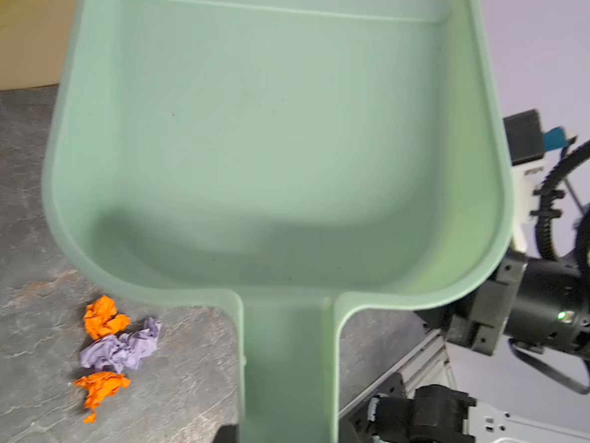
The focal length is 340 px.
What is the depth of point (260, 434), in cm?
8.2
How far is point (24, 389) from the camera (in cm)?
26.3
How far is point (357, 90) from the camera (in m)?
0.13
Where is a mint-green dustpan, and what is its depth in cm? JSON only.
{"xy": [274, 131], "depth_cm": 12.9}
